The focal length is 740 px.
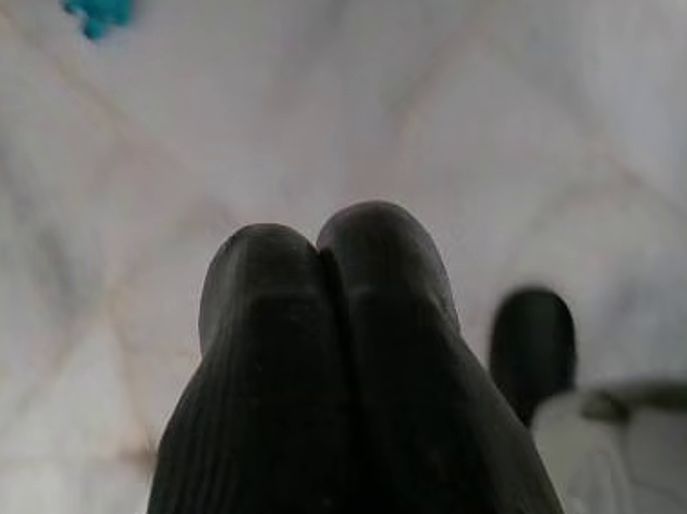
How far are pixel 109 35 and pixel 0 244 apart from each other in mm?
221

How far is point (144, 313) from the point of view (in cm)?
65.8

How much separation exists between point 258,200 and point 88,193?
0.160 m

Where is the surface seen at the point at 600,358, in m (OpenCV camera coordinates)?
(0.216, 0.085, 0.649)

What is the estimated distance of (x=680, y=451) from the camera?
265 millimetres

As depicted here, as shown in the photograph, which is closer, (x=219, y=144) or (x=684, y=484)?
(x=684, y=484)

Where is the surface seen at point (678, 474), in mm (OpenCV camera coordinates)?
(110, 72, 257)

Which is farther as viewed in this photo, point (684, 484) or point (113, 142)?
point (113, 142)

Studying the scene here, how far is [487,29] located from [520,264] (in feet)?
0.684

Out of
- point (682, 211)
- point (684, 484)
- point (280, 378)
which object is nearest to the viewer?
point (280, 378)

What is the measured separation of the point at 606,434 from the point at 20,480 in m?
0.561

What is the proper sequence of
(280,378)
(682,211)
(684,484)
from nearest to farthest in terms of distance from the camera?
1. (280,378)
2. (684,484)
3. (682,211)

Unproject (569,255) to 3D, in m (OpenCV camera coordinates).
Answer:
(0.191, -0.002, 0.648)

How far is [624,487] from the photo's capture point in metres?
0.273

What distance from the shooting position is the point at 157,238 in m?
0.656

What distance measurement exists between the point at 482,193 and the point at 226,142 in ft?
0.753

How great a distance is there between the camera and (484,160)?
64.8 centimetres

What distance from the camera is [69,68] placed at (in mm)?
652

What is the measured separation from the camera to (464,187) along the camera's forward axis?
2.127 feet

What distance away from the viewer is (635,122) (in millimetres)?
645

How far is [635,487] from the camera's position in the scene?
10.55 inches

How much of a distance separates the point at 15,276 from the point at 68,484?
0.198m
